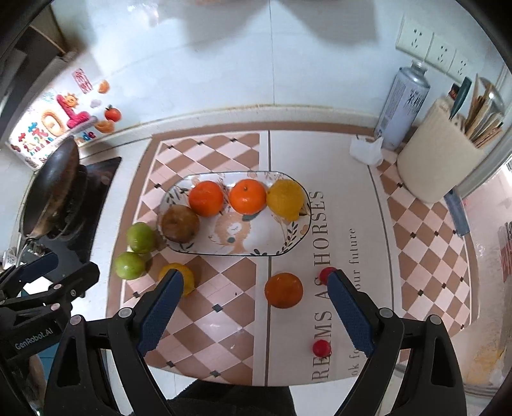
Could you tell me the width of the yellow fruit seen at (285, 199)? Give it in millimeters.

Maybe 61 mm.

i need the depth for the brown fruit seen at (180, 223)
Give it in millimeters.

That's 288 mm.

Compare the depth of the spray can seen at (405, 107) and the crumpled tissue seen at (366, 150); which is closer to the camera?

I'd say the spray can.

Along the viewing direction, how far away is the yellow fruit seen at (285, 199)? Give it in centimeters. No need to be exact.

Looks like 30 cm.

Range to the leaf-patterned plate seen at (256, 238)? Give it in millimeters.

About 328 mm.

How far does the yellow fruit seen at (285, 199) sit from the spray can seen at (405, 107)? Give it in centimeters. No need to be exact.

I'd say 34 cm.

